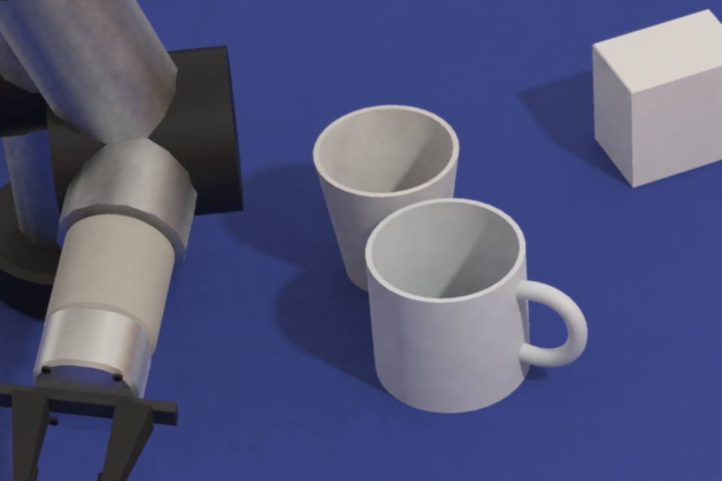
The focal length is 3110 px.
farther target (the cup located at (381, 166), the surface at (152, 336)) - the cup located at (381, 166)
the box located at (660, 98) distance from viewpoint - 1.72 m
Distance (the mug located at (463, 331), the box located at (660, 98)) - 0.22 m
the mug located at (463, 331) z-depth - 1.59 m
